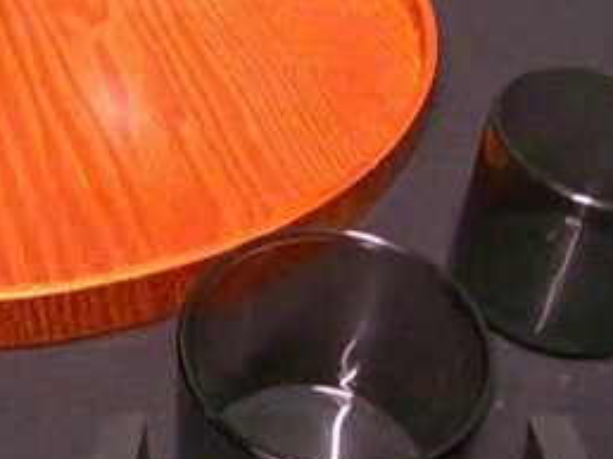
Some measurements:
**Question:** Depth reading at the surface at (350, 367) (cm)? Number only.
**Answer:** 24.7

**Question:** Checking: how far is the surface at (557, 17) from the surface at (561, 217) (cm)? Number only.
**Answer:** 20.7

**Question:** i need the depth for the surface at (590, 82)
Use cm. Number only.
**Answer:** 28.5

